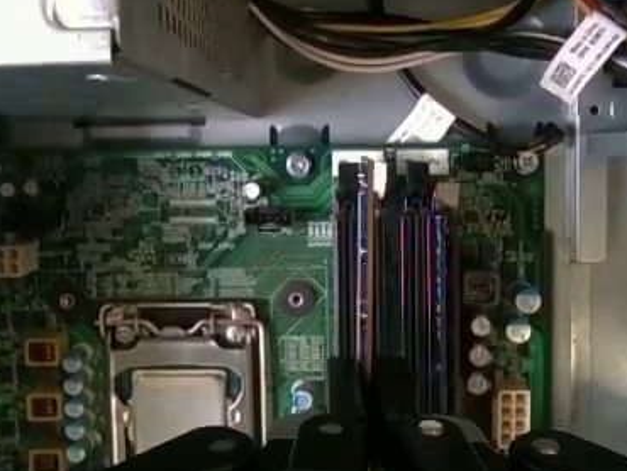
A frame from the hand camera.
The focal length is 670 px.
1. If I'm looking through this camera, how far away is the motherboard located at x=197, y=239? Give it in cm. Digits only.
21.8
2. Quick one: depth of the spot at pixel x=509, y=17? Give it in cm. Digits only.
20.2
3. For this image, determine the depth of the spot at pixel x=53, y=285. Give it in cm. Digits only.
22.1
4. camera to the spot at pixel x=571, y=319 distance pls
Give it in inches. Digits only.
9.2
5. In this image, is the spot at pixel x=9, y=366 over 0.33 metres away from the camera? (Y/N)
N
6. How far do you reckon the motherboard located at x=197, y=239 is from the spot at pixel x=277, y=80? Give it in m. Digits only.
0.058
